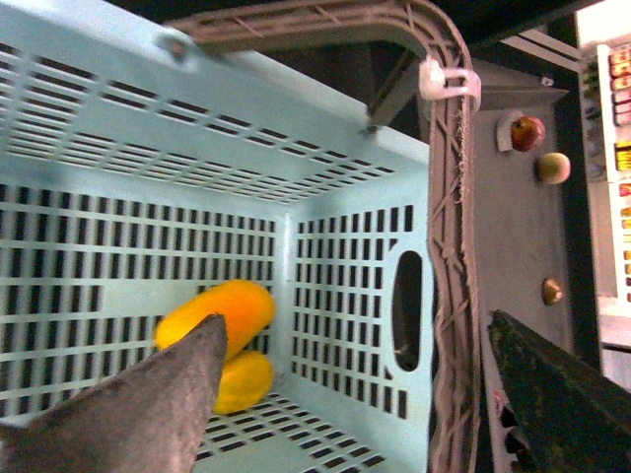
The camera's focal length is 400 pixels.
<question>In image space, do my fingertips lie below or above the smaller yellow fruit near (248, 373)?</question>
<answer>The fingertips appear above the smaller yellow fruit near (248, 373) in the 2D image.</answer>
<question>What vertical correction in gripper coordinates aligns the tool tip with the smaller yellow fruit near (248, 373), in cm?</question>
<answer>Go 22.7 cm down.</answer>
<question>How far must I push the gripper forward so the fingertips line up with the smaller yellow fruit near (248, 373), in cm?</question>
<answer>18.1 cm in the pointing direction.</answer>
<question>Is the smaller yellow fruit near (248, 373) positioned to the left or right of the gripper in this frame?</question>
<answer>Left, I think.</answer>
